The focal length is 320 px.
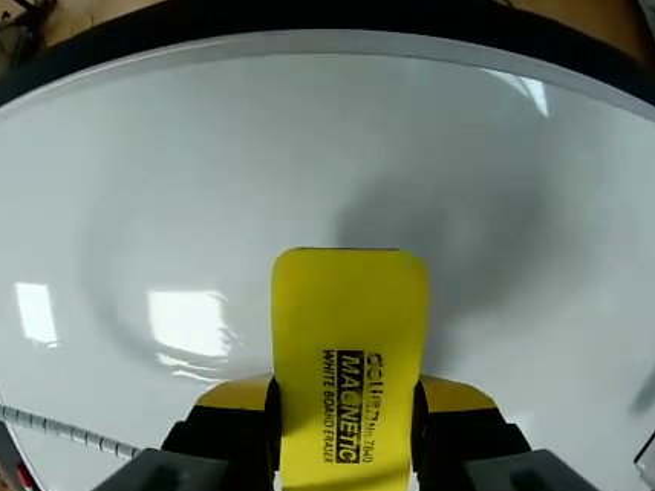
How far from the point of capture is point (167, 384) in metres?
0.166

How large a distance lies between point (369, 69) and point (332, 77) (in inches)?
0.79

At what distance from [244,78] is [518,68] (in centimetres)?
16.1

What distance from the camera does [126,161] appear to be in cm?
15.6

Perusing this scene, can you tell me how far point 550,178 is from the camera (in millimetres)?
154

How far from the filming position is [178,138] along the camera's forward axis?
15.5 centimetres

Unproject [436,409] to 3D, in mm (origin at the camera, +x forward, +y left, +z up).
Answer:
(76, -29, -44)

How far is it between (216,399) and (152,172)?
5.14 inches

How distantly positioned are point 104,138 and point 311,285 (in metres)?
0.165

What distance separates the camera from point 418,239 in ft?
0.518

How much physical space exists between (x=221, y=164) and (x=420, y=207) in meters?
0.103

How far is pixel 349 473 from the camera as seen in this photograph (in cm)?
8.8

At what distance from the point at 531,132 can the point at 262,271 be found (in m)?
0.170

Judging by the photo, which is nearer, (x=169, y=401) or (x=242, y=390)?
(x=242, y=390)

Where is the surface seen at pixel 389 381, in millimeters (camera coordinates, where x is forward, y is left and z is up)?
(88, -18, -40)

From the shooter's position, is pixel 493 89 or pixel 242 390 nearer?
pixel 242 390

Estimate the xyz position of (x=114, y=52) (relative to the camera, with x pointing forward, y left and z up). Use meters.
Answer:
(0.151, 0.145, 0.126)

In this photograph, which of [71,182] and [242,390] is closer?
[242,390]

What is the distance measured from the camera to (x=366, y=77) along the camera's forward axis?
0.152 metres

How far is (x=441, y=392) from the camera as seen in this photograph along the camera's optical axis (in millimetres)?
84

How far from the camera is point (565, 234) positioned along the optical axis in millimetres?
157
